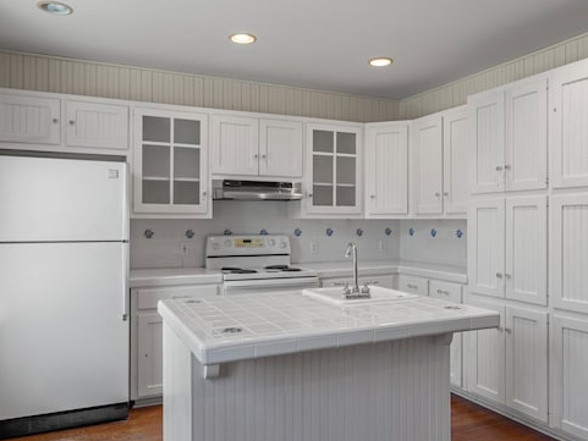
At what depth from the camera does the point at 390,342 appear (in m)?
2.23

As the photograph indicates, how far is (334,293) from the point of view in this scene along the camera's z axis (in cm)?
265

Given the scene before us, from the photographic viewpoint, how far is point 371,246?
16.1 feet

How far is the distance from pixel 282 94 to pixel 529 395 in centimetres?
307

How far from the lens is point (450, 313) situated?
7.19 feet

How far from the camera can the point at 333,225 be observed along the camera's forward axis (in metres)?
4.75

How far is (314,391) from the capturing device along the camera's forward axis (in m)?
2.11

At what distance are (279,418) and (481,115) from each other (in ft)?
8.18

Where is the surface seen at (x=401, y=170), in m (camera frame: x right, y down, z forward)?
(0.95, -0.44, 4.37)

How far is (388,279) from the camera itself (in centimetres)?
428

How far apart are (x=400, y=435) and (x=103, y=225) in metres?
2.20

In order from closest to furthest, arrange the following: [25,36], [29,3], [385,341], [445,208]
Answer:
[385,341], [29,3], [25,36], [445,208]

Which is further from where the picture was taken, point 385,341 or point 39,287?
point 39,287

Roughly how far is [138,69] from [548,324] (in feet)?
11.3

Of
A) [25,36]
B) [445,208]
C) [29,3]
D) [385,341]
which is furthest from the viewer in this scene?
[445,208]

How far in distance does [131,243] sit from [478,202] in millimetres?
2654

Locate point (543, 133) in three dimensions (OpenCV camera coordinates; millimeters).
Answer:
(1509, -525, 2976)

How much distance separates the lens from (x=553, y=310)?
2.92m

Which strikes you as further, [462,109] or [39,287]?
[462,109]

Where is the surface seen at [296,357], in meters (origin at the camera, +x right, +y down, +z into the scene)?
(0.01, 0.57, 2.08)

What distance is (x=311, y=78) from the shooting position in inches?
167

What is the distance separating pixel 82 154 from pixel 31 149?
350 mm

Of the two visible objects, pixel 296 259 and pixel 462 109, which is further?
pixel 296 259
